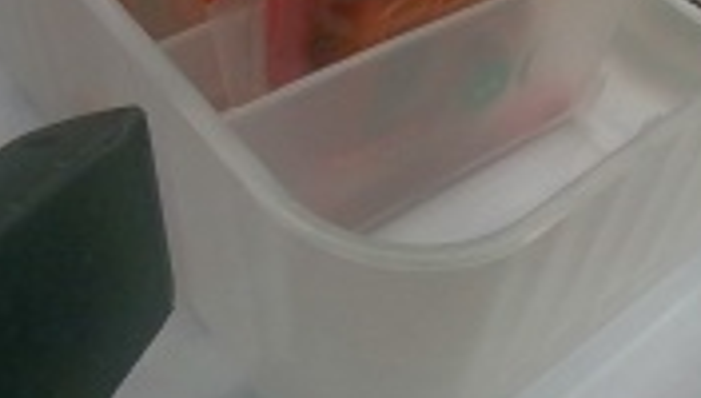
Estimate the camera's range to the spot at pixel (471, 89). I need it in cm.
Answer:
Looks like 20.8 cm.
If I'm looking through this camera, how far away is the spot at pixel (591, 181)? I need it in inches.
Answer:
It's roughly 4.6 in from the lens.
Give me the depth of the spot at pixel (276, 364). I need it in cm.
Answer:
That's 15.8 cm.
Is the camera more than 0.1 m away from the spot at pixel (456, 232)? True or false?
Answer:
True.
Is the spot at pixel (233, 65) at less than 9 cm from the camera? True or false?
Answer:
False.
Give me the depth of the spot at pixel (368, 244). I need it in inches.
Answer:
Roughly 4.3 in from the viewpoint.
